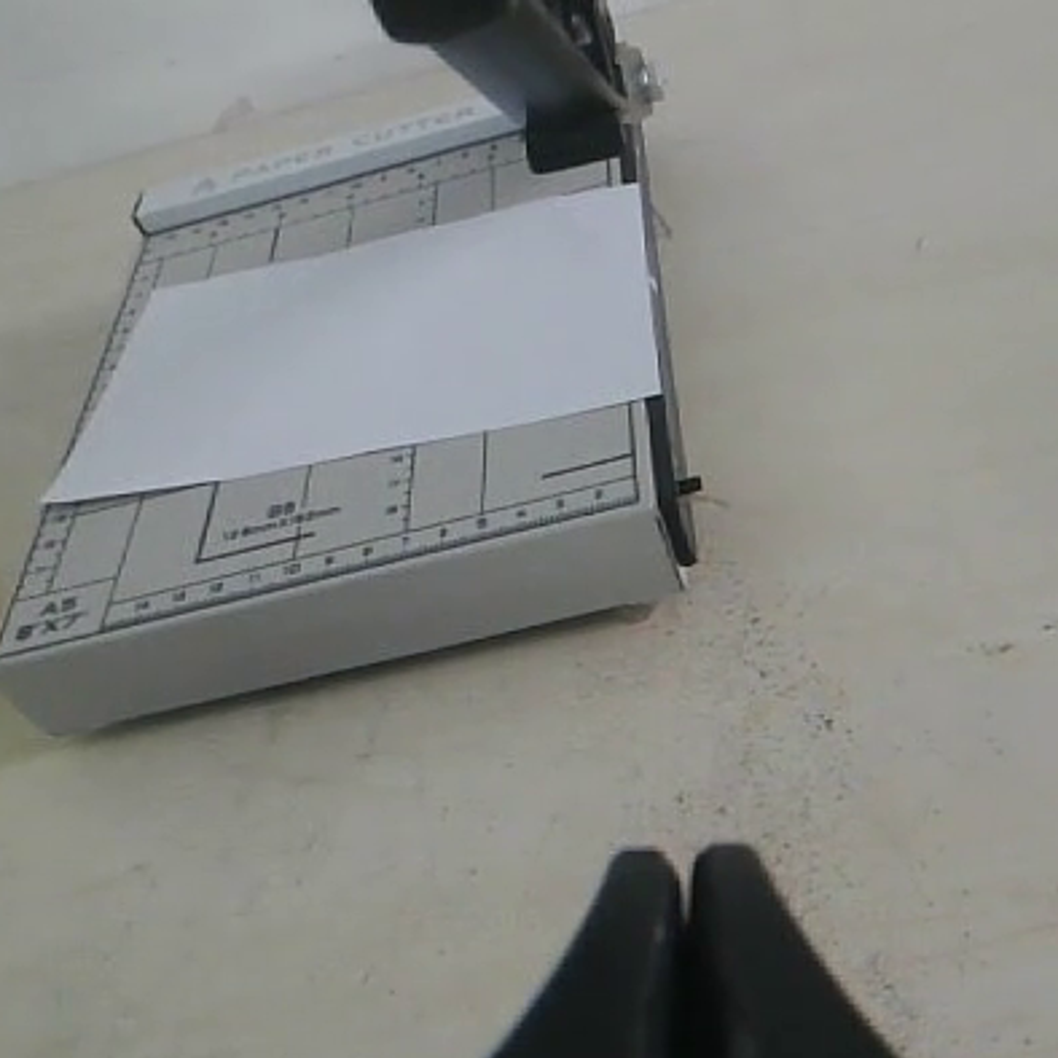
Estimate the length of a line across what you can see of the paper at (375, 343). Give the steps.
Actual size ≈ 17.4 cm
Endpoints: (103, 398), (650, 288)
Apparent size = sqrt((650 - 103)^2 + (398 - 288)^2) = 558 px
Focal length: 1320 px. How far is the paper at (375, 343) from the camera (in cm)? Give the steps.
Depth = focal length * actual size / apparent size = 1320 * 17.4 / 558 = 41.2 cm
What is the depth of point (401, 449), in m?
0.356
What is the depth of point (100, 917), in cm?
32.4
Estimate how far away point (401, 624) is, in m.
0.339
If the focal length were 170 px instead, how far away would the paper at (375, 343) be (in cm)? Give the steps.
Depth = focal length * actual size / apparent size = 170 * 17.4 / 558 = 5.3 cm
